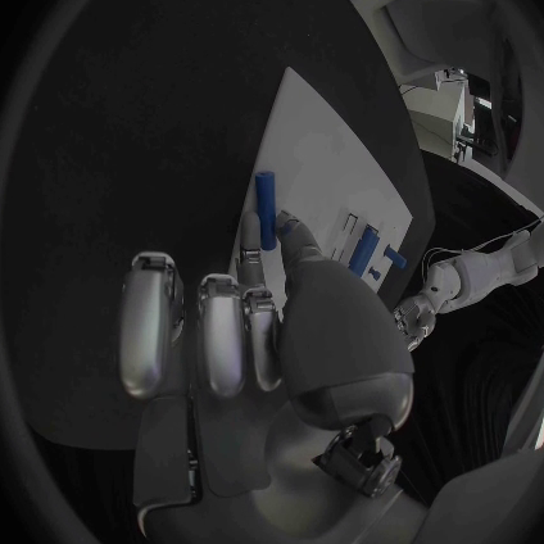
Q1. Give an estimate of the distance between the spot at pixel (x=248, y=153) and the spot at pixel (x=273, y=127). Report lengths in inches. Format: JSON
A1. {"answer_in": 1.0}

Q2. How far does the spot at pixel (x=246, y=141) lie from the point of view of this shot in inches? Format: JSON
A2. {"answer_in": 4.5}

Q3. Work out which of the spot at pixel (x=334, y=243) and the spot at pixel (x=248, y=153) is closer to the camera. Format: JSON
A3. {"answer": "spot at pixel (x=248, y=153)"}

